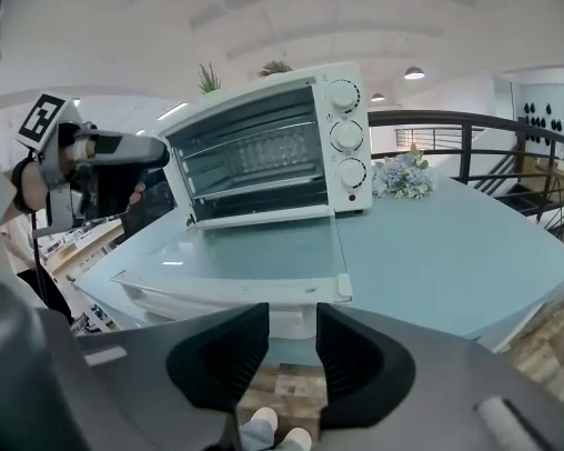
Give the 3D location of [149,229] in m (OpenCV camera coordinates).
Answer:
(-0.543, 0.018, 0.591)

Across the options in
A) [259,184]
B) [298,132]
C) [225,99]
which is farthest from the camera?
[298,132]

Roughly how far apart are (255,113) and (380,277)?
14.08 inches

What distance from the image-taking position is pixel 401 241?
22.0cm

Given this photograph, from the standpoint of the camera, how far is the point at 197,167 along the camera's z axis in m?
0.398

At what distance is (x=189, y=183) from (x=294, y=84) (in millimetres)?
313

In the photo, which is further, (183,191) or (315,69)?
(183,191)

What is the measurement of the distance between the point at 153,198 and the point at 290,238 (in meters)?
1.198

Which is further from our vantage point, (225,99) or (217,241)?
(217,241)

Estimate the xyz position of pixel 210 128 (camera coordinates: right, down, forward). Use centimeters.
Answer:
(-16.0, -21.2, 32.4)

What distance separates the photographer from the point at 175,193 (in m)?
0.353

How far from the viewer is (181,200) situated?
364mm

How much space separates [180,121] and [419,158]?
0.521 metres

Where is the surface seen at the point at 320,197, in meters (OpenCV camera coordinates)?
(0.081, -0.060, 0.343)

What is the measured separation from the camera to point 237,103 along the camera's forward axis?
0.809 ft

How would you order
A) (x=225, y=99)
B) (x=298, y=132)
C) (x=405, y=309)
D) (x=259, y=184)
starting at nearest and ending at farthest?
(x=405, y=309), (x=225, y=99), (x=259, y=184), (x=298, y=132)

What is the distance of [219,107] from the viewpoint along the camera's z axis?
251mm

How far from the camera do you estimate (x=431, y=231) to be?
0.217 metres

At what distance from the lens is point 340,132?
0.746 feet

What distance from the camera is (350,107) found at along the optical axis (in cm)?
20.7

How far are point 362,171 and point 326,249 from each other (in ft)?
0.465

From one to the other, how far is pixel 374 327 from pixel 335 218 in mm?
286

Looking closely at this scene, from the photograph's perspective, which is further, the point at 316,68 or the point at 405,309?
the point at 316,68
